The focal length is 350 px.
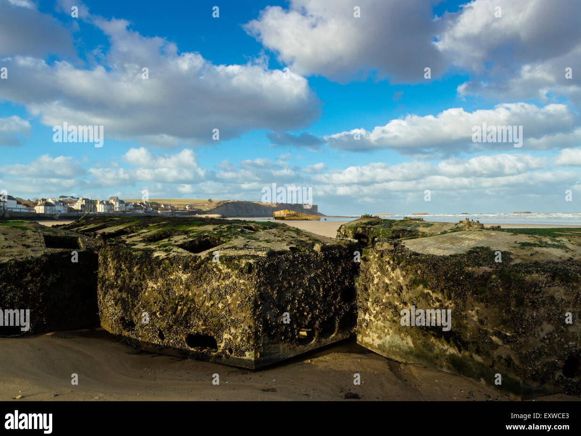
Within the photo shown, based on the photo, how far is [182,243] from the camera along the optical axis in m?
7.80

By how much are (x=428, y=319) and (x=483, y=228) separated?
145 inches

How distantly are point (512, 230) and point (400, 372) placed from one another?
4.14 metres

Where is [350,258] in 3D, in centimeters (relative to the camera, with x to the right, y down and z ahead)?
(129, 87, 760)

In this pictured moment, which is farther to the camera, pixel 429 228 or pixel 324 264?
pixel 429 228

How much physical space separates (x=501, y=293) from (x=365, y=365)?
8.51 feet

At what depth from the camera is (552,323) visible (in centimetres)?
532

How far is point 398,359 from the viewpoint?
21.6 ft

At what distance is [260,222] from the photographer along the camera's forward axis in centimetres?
1022

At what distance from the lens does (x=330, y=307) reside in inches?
284

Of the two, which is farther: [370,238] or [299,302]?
[370,238]

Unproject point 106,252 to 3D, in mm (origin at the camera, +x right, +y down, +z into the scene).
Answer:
(-4300, 800, 8245)

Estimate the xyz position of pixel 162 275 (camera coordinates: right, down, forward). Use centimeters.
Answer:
(-250, 112, 689)

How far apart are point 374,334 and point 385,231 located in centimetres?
561

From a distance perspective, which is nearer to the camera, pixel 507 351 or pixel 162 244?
pixel 507 351

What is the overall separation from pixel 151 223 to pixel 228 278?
590 cm

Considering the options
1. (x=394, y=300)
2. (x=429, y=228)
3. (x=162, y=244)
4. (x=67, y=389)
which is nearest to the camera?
(x=67, y=389)

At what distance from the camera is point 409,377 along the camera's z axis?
19.8 feet

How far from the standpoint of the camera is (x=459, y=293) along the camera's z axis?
5.88 meters

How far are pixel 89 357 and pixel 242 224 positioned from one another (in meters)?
4.33

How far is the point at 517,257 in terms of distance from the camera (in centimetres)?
599

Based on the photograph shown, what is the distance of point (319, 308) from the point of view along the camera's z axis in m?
7.02

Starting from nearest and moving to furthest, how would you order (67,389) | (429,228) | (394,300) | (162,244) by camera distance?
1. (67,389)
2. (394,300)
3. (162,244)
4. (429,228)
